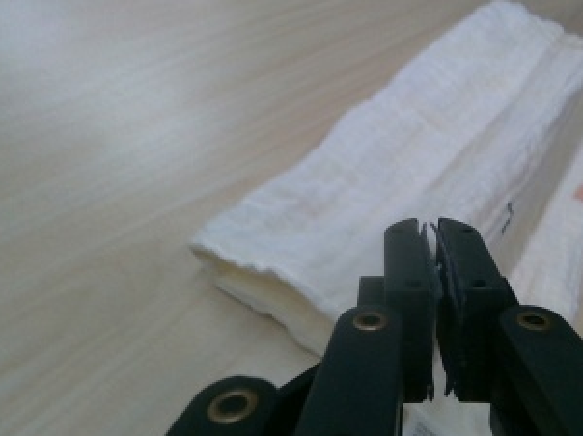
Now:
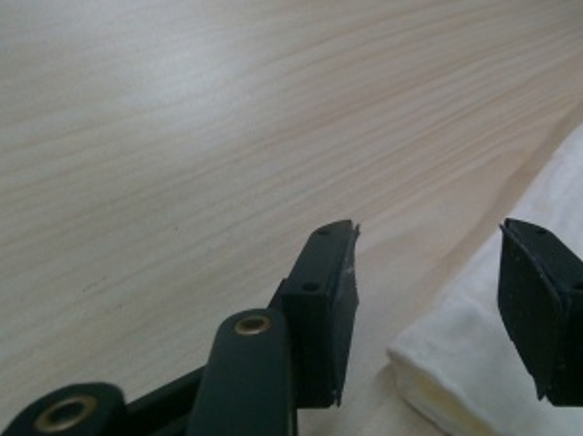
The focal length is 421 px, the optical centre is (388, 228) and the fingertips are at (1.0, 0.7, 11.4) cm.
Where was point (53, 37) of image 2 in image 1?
out of view
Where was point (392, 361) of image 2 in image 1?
[204, 263]
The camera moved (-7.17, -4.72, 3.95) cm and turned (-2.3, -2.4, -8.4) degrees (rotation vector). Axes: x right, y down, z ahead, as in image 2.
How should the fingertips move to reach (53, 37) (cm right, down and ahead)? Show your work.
In image 1: out of view, so can't triangulate
Depth ≈ 18.3 cm
Right of the camera ≈ -14.8 cm
Down from the camera ≈ -8.4 cm
From the fingertips = (right, down, depth) - fingertips = (-14.8, -8.4, 18.3) - (1.0, 0.7, 11.4) = (-15.8, -9.1, 6.9) cm
Would the fingertips close on that exact spot? no
